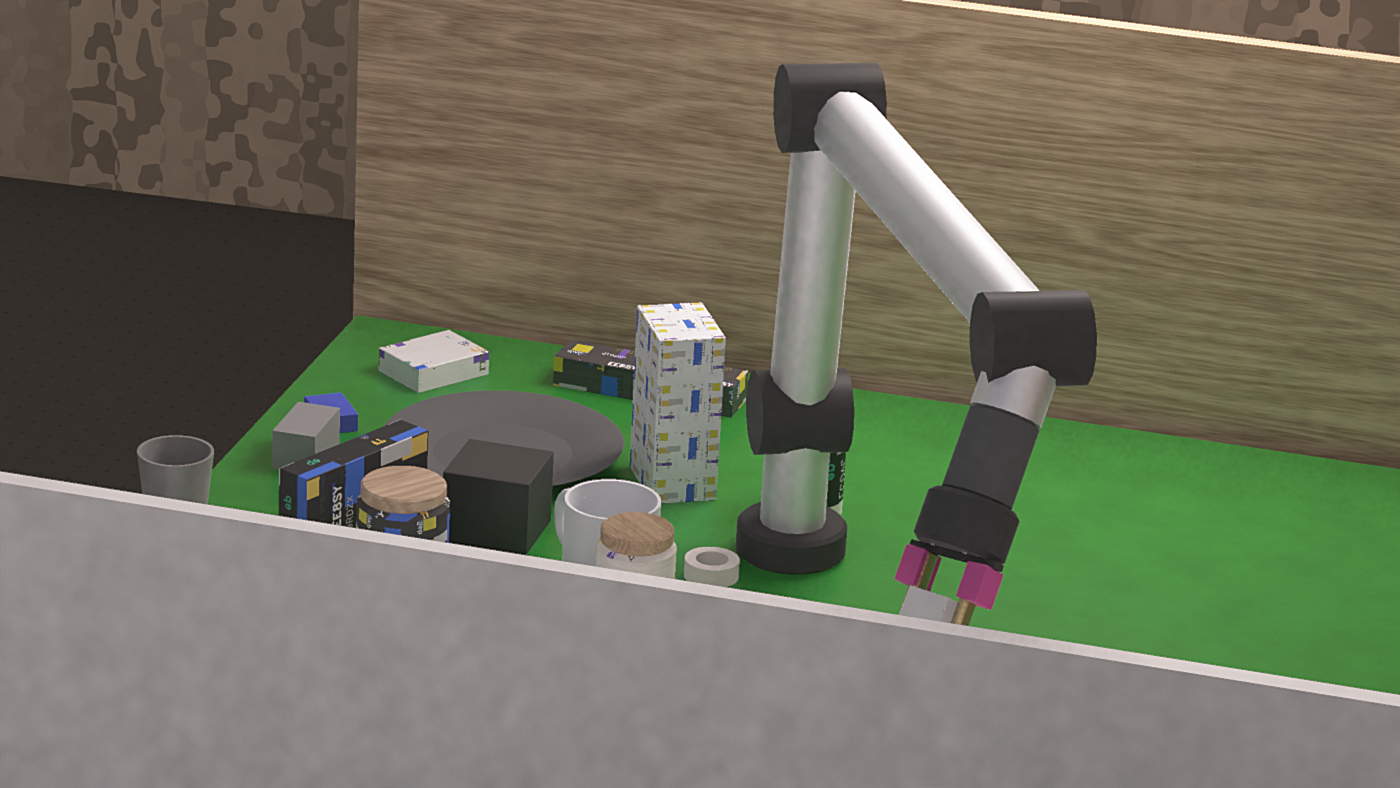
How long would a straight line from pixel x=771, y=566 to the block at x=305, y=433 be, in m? 0.51
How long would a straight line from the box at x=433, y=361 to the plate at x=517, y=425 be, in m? 0.14
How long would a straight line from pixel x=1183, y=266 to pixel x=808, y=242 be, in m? 0.60
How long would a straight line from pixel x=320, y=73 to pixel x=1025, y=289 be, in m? 3.47
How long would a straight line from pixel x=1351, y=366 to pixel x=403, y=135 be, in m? 1.05
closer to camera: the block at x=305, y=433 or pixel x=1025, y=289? pixel x=1025, y=289
